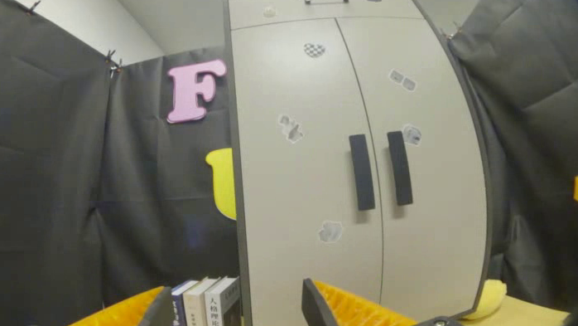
Okay, the cabinet at [319, 188] versus the point at [267, 5]: which one's closer to the camera? The cabinet at [319, 188]
Distance from the cabinet at [319, 188] to the point at [187, 17] in mm? About 2767 millimetres
Tell me the distance between the point at [267, 5] and the point at [157, 210]. (Unit: mm) About 1014 millimetres
